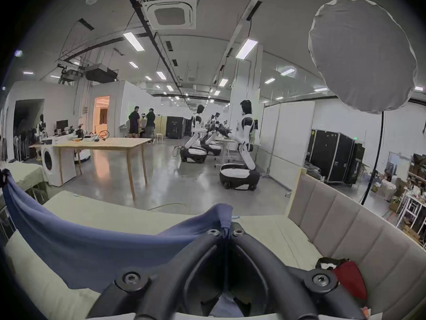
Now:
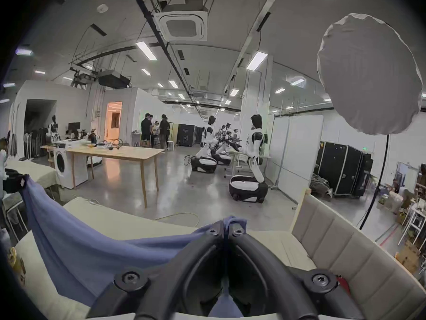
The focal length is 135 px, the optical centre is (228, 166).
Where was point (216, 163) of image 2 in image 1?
[206, 153]
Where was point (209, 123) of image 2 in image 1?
[198, 112]
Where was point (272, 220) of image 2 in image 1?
[266, 207]
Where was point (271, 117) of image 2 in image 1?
[261, 106]
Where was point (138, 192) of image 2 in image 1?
[127, 185]
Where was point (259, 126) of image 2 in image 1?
[249, 112]
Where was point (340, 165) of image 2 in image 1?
[332, 152]
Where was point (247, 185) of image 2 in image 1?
[238, 173]
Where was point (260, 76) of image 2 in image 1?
[250, 65]
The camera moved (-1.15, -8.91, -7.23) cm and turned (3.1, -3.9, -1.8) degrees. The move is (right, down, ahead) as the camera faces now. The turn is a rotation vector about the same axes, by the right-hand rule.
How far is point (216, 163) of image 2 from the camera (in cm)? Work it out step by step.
Match in image 1: (206, 153)
Lens distortion: small
With the camera's turn undone = (206, 153) rotated by (-3.1, 3.9, 1.8) degrees = (216, 160)
Disparity in y = 160 - 163 = -3 px, too small to triangulate
Depth ≈ 368.1 cm
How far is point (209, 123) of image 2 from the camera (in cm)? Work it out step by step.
Match in image 1: (198, 112)
Lens distortion: small
With the camera's turn undone = (198, 112) rotated by (-3.1, 3.9, 1.8) degrees = (210, 120)
Disparity in y = 120 - 123 = -3 px, too small to triangulate
Depth ≈ 353.1 cm
